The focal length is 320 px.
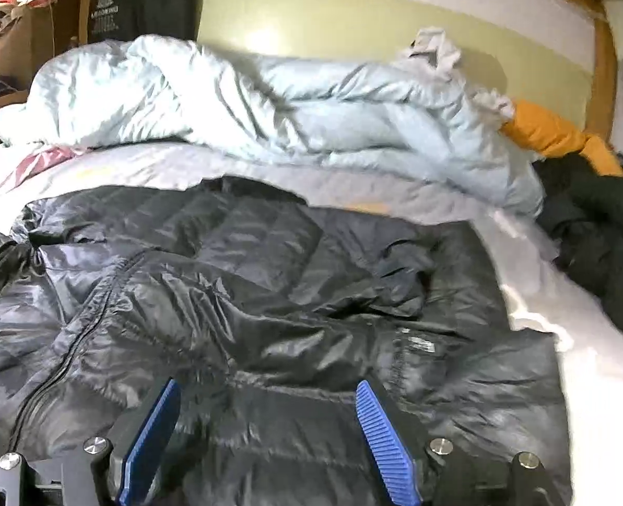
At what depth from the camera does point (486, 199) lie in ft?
2.13

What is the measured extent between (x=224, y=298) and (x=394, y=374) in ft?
0.33

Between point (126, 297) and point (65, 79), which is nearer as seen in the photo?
point (126, 297)

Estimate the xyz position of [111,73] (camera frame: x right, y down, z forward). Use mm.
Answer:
(-514, -521, 652)

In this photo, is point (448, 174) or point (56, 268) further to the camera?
point (448, 174)

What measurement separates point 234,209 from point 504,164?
620mm

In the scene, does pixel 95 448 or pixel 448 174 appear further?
pixel 448 174

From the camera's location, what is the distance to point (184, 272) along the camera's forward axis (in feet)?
0.61

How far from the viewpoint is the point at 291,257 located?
0.818 ft

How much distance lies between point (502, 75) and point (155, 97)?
105.6 cm

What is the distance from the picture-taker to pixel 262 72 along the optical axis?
69.9 centimetres

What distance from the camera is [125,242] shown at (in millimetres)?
235

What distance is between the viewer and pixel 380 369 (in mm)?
157

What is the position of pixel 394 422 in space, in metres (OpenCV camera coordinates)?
(0.025, 0.046, 0.079)

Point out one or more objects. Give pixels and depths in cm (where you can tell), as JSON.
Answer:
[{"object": "zip", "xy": [77, 341], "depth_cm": 13.8}, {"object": "crumpled light blue duvet", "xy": [269, 97]}, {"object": "chest label", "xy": [418, 345], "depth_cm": 16.5}]

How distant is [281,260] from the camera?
0.25 metres

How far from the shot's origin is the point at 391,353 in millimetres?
162

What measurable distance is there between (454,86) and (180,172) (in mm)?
622
